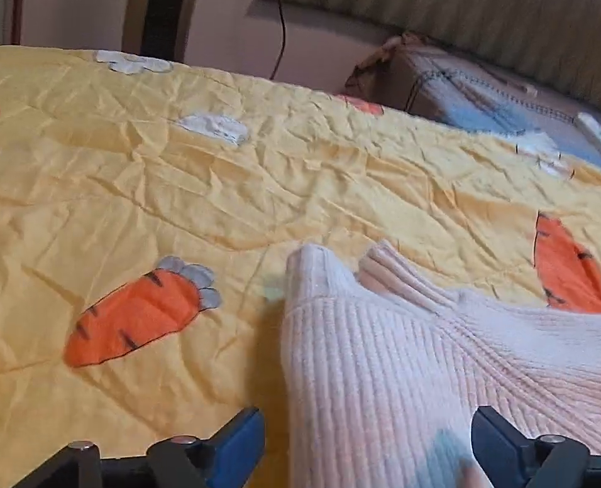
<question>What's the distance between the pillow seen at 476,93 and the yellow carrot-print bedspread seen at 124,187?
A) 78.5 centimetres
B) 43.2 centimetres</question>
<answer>A</answer>
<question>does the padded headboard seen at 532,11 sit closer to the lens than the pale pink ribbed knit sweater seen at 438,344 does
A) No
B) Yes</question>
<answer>A</answer>
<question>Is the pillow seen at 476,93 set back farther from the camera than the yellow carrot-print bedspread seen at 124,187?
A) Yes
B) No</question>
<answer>A</answer>
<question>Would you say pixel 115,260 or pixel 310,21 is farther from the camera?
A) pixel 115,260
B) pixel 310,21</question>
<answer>B</answer>
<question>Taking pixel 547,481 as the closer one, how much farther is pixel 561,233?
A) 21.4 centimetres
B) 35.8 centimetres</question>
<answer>B</answer>
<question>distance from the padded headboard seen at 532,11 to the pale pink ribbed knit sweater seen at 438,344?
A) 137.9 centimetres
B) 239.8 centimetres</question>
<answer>A</answer>
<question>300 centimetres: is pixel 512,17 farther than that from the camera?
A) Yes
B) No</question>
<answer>B</answer>
